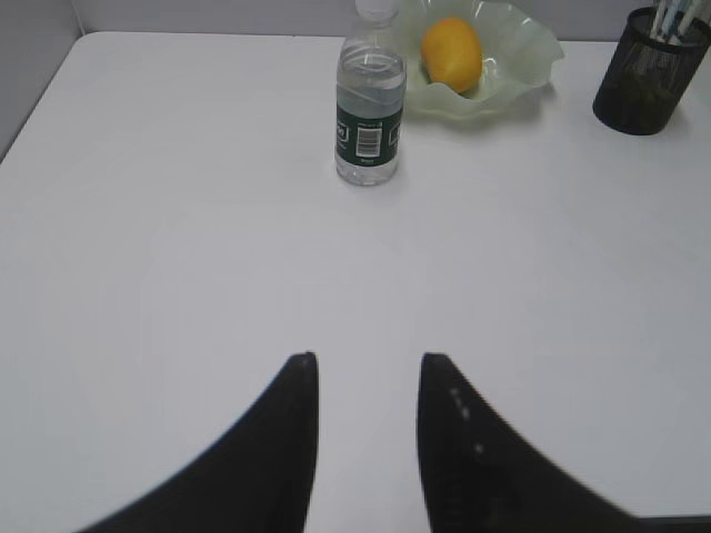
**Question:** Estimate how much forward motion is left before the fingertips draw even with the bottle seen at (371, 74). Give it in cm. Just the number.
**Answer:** 35.2

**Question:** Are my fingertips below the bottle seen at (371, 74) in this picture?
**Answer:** yes

